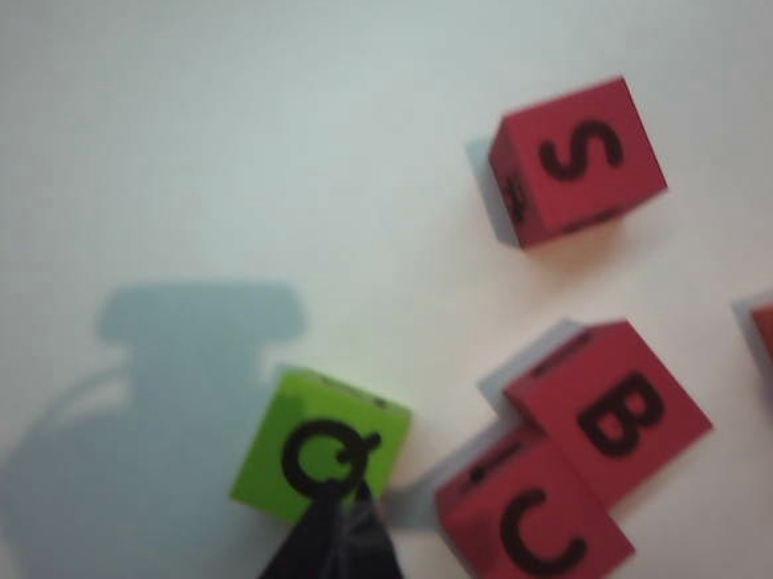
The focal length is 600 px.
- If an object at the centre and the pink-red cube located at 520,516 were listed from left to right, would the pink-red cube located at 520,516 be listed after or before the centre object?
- After
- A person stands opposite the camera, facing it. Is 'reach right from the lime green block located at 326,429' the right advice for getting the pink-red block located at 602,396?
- No
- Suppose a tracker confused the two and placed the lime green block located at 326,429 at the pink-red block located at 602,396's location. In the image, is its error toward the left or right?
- Right
